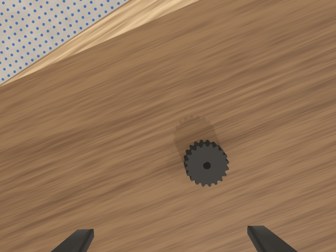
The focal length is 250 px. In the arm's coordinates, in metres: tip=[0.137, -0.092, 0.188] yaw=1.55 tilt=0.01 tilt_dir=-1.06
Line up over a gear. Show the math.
Gear: pixel (208, 169)
Going straight down, the gripper lands at: (169, 156)
Gap right in the picture ~ 0.034 m
Gap up in the picture ~ -0.007 m
Picture right, in the arm's axes = (cos(yaw), sin(yaw)) = (cos(1.55), sin(1.55)) = (0.021, 1.000)
Picture up, in the arm's axes = (-sin(yaw), cos(yaw)) = (-1.000, 0.021)
Move = gap right * picture right + gap up * picture up = 0.034 * (0.021, 1.000) + (-0.007) * (-1.000, 0.021) = (0.008, 0.034) m
New position = tip + move = (0.137, -0.092) + (0.008, 0.034) = (0.145, -0.058) m
Length of the move = sqrt(0.008**2 + 0.034**2) = 0.035 m
Already lined up (within 0.02 m)? 0.035 >= 0.02, so no
